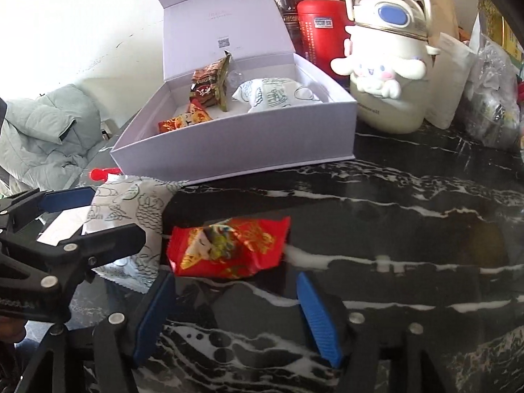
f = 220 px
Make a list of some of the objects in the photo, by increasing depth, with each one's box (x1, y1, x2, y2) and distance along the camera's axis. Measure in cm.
red snack packet: [167, 217, 290, 279]; 12.8 cm
red snack packet: [158, 99, 212, 133]; 25.1 cm
brown snack packet: [190, 51, 231, 112]; 27.8 cm
clear plastic bag: [226, 70, 245, 94]; 29.8 cm

